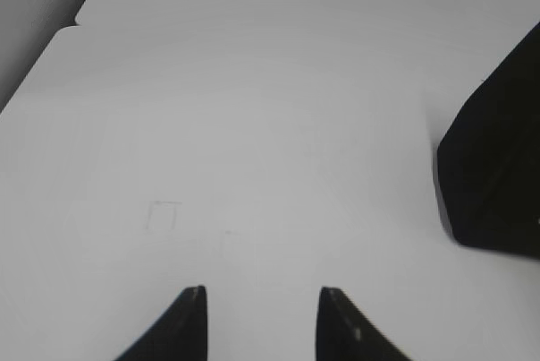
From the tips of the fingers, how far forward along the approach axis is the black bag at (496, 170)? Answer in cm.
20.1
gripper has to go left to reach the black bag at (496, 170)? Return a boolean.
false
